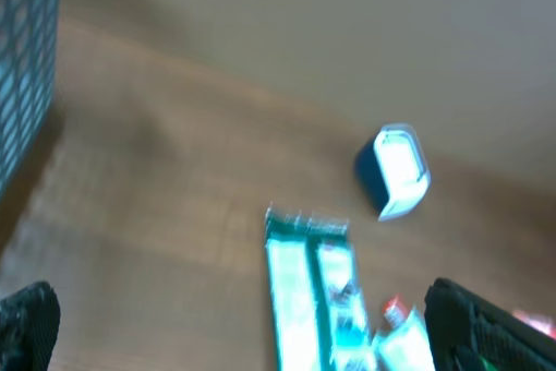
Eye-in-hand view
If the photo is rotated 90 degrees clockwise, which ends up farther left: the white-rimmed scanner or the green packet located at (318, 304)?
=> the green packet
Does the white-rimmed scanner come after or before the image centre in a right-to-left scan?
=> before
